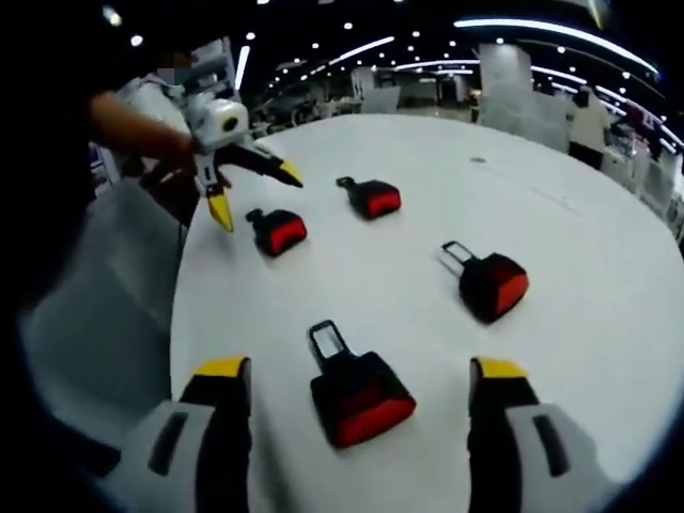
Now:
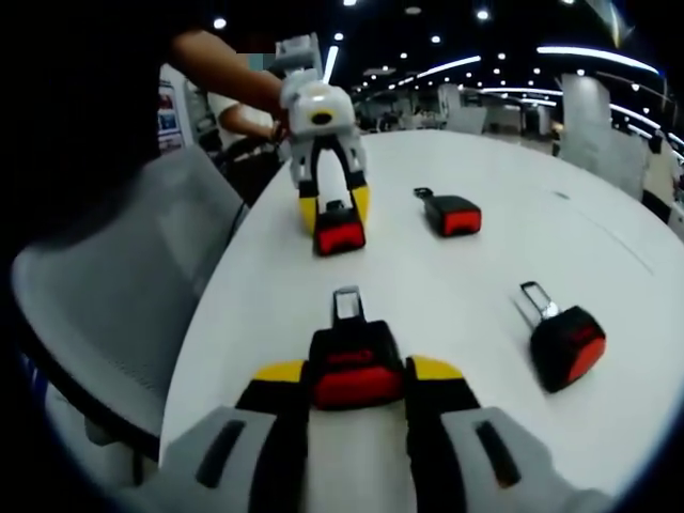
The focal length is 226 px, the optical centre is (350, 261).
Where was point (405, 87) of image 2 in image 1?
[317, 75]
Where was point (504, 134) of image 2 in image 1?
[421, 106]
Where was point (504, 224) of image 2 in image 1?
[423, 197]
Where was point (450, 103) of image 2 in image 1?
[364, 85]
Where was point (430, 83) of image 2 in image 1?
[342, 69]
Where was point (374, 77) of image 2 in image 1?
[286, 71]
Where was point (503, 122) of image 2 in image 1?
[419, 95]
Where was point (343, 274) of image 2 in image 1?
[289, 269]
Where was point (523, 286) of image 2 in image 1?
[444, 247]
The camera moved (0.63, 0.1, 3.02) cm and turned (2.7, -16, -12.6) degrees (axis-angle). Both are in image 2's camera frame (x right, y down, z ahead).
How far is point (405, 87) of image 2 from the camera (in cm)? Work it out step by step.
In image 1: (317, 75)
Lens distortion: too large to triangulate
Depth ≈ 462.4 cm
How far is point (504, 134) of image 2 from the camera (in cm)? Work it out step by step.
In image 1: (421, 106)
Lens distortion: too large to triangulate
Depth ≈ 390.9 cm
